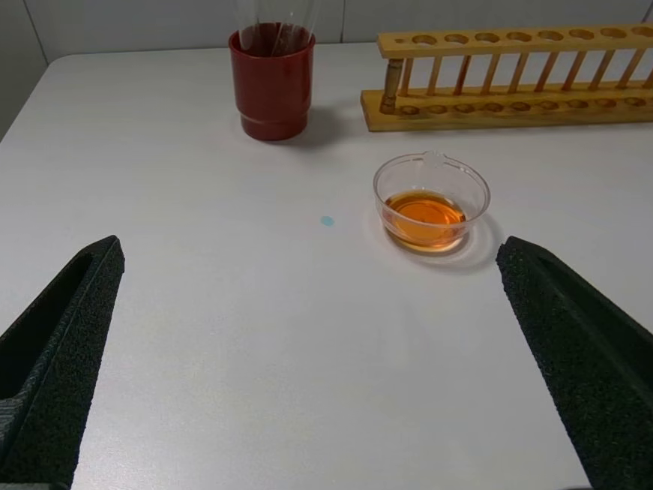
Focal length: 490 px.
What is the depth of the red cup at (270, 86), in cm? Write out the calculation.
Real span ≈ 7.3 cm
Edge pixels: (234, 86), (311, 86)
Span in the image = 311 - 234 = 77 px
Depth = focal length * real span / span in the image = 490 * 7.3 / 77 = 46.5 cm
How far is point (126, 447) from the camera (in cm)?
28.6
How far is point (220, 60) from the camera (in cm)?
62.1
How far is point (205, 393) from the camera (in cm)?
30.9
